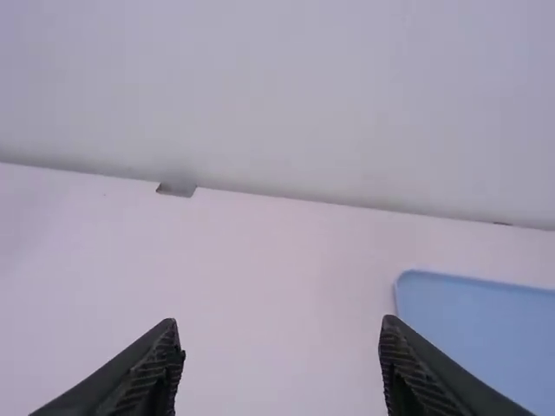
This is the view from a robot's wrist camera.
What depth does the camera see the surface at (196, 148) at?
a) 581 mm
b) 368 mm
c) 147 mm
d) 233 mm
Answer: a
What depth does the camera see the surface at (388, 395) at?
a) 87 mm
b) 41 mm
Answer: a
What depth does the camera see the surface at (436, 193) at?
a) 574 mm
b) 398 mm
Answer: a
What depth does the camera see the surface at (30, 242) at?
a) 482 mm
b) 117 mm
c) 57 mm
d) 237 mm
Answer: a
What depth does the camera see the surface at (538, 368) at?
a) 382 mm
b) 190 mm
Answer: a
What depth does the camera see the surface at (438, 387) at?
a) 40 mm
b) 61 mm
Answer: b
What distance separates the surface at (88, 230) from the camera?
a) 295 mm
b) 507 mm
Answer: b
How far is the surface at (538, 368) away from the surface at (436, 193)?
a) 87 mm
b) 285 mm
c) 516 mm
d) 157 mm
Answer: b
